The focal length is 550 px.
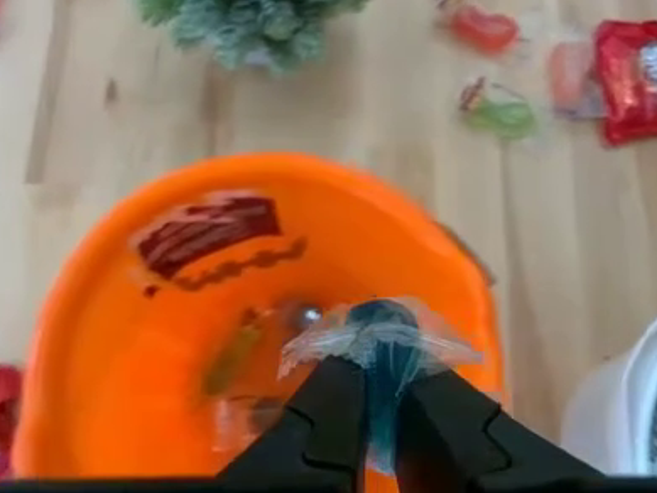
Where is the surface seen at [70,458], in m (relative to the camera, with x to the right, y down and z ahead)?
(-0.090, 0.074, 0.186)

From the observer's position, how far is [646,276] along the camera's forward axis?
1.106 ft

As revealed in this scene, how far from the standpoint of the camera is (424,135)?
1.184 feet

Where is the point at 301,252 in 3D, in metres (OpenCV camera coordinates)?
(-0.013, 0.003, 0.272)

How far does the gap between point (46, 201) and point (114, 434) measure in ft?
0.630

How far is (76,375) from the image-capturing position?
7.88 inches

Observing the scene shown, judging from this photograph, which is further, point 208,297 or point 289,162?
point 208,297

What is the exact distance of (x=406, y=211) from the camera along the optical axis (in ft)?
0.671

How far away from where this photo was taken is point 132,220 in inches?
8.07

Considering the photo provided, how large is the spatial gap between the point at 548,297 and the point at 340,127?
0.556ft

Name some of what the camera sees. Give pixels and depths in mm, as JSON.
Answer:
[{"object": "orange bucket", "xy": [120, 365], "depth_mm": 232}, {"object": "small teal sweet", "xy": [377, 335], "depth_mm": 90}]

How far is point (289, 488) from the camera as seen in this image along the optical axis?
0.114 feet

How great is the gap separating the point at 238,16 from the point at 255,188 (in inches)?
4.23

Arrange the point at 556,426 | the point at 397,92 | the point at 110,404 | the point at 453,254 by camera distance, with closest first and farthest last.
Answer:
the point at 453,254 < the point at 110,404 < the point at 556,426 < the point at 397,92

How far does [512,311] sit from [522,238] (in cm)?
4.7

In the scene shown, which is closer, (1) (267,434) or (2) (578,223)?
(1) (267,434)

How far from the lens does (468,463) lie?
61 millimetres

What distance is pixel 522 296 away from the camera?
0.332 m
